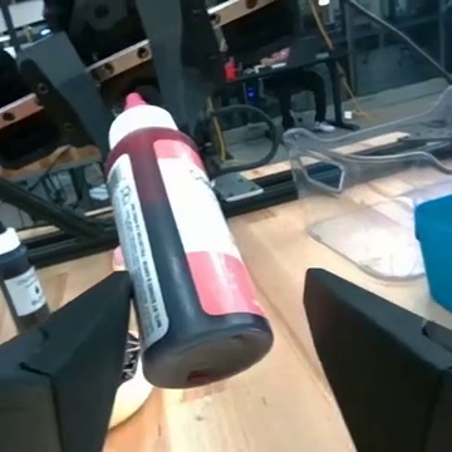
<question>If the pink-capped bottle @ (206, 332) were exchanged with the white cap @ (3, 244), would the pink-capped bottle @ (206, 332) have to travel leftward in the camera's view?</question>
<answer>Yes</answer>
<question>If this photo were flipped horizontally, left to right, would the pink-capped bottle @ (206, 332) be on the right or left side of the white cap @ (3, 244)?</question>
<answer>Left</answer>
